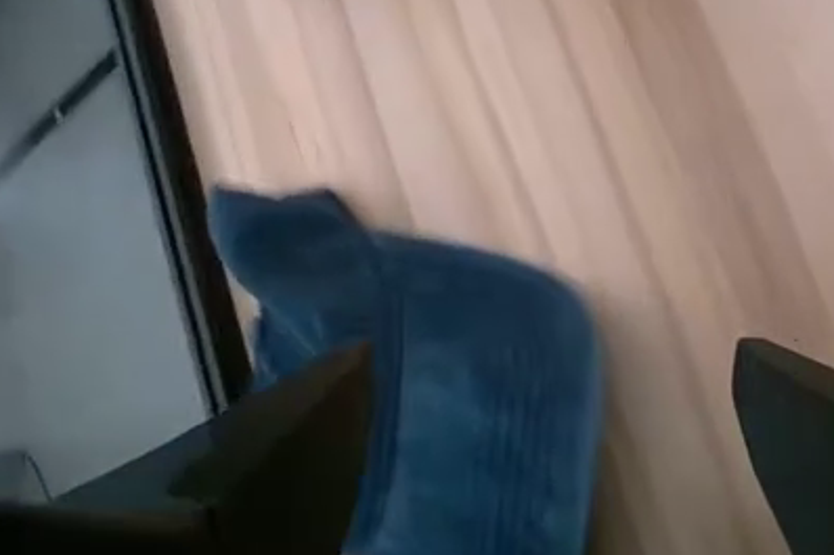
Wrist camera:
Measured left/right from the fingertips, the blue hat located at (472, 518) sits 2 centimetres to the left.
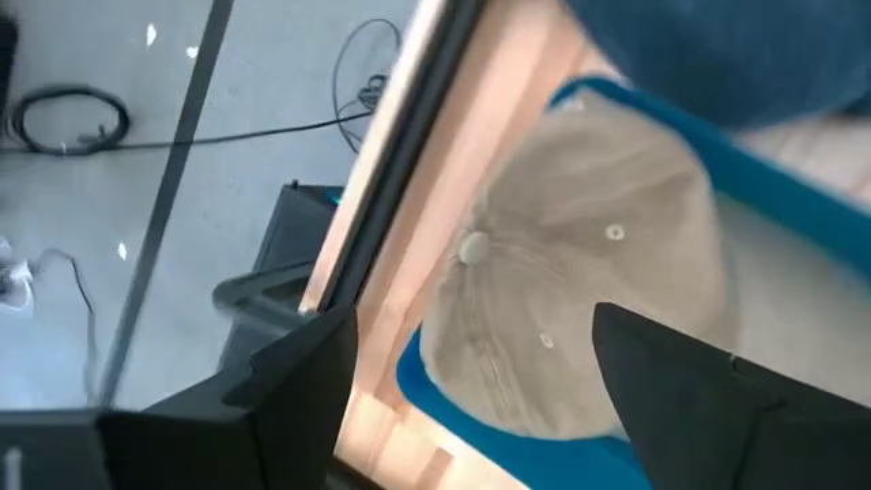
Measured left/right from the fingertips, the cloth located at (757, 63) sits 14 centimetres to the right.
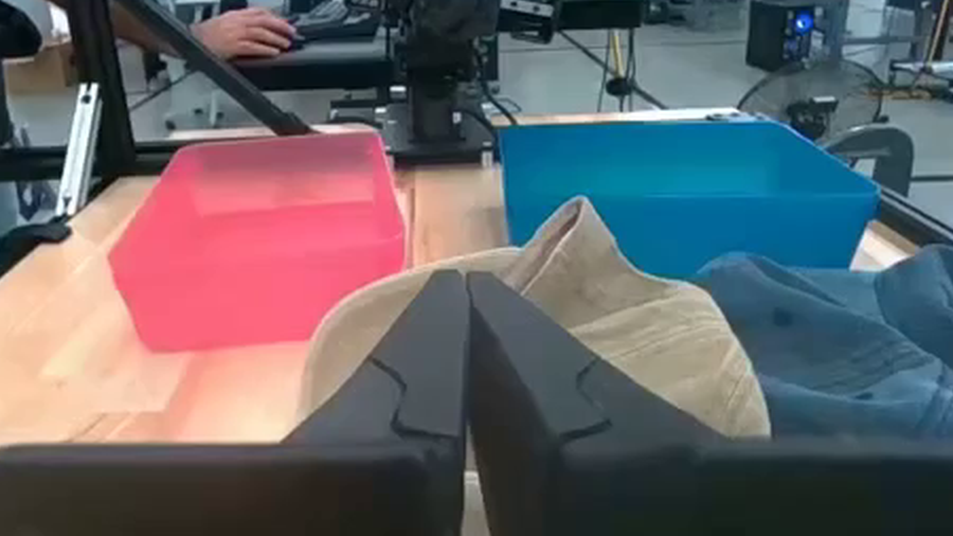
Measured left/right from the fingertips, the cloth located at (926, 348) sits 24 centimetres to the right.
